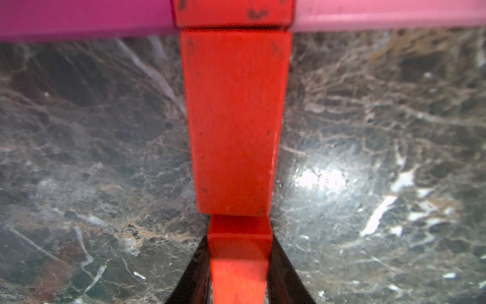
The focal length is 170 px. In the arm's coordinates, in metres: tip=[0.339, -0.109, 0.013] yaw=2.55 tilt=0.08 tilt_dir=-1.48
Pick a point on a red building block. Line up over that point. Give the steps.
Red building block: pixel (247, 246)
Where the gripper would land: (238, 243)
Offset right in the picture ≈ 0.004 m
Offset up in the picture ≈ 0.017 m
Picture right, in the arm's axes = (cos(yaw), sin(yaw)) = (cos(2.55), sin(2.55)) = (-0.830, 0.558)
Picture up, in the arm's axes = (-sin(yaw), cos(yaw)) = (-0.558, -0.830)
Move = offset right · picture right + offset up · picture up = 0.004 · (-0.830, 0.558) + 0.017 · (-0.558, -0.830) = (-0.013, -0.012) m
New position = tip + move = (0.339, -0.109) + (-0.013, -0.012) = (0.326, -0.121) m
Distance to move = √((-0.013)² + (-0.012)²) = 0.018 m
Lined up already (within 0.02 m)? 0.018 < 0.02, so yes
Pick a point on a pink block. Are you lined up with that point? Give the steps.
Pink block: pixel (319, 15)
Where the gripper would land: (238, 243)
Offset right in the picture ≈ 0.020 m
Offset up in the picture ≈ 0.095 m
Picture right, in the arm's axes = (cos(yaw), sin(yaw)) = (cos(2.55), sin(2.55)) = (-0.830, 0.558)
Picture up, in the arm's axes = (-sin(yaw), cos(yaw)) = (-0.558, -0.830)
Move = offset right · picture right + offset up · picture up = 0.020 · (-0.830, 0.558) + 0.095 · (-0.558, -0.830) = (-0.070, -0.068) m
New position = tip + move = (0.339, -0.109) + (-0.070, -0.068) = (0.269, -0.177) m
Distance to move = √((-0.070)² + (-0.068)²) = 0.098 m
Lined up (within 0.02 m)? 0.098 ≥ 0.02, so no
